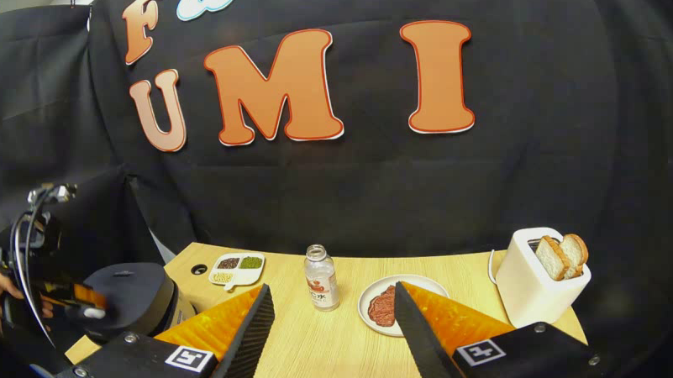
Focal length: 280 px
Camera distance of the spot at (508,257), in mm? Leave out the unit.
495
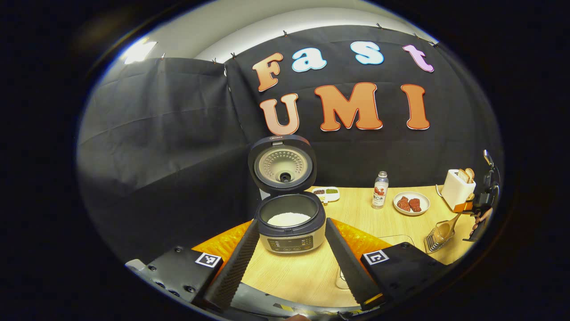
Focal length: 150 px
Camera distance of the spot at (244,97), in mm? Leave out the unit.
1052
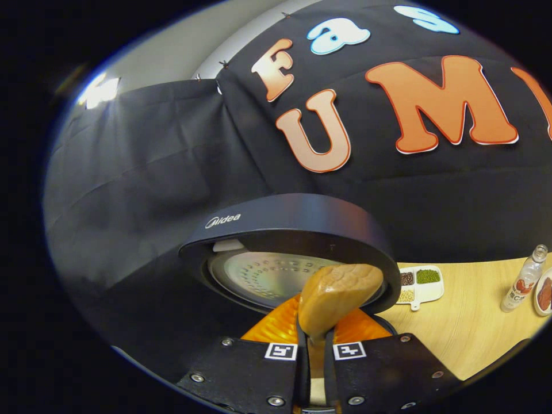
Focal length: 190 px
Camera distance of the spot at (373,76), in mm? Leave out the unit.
331
